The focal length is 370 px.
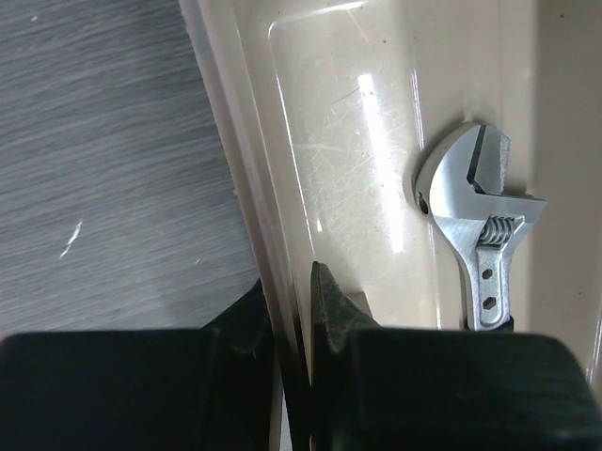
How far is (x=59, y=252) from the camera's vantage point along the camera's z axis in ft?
0.589

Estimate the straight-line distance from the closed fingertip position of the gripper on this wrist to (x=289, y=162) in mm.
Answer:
54

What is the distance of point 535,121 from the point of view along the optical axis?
184 millimetres

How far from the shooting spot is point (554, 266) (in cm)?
22.2

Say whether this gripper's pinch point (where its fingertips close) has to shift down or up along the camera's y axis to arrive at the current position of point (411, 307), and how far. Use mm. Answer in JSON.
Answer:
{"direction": "down", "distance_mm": 31}

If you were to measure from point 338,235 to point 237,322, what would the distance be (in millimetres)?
113

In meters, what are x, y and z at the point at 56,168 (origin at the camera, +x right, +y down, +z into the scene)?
(-0.110, -0.026, 0.164)

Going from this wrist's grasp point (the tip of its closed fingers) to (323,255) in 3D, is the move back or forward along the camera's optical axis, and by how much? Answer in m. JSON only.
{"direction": "forward", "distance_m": 0.044}

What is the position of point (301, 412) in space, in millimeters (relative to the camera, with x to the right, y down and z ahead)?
(0, 46, 91)

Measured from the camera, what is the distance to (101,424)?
2.9cm

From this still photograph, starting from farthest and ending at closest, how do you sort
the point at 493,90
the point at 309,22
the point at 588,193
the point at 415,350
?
1. the point at 588,193
2. the point at 493,90
3. the point at 309,22
4. the point at 415,350

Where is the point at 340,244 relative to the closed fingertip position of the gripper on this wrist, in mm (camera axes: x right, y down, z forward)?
(22, -8, 43)

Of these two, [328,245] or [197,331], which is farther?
[328,245]

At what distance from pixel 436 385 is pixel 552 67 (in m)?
0.202

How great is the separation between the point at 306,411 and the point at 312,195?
10.9 centimetres

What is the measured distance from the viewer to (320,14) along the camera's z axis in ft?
0.496

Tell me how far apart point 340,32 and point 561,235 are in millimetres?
171

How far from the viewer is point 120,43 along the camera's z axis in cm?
14.9

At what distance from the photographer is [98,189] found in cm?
17.1

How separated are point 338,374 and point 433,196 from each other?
0.151m

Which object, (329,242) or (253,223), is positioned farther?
(329,242)

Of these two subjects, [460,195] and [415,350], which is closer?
[415,350]

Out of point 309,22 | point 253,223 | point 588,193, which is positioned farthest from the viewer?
point 588,193

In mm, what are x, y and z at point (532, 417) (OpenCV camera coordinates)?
(19, 16, 30)

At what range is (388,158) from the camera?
0.181 meters

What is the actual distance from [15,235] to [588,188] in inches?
11.70

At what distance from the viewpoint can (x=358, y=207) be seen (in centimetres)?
18.7
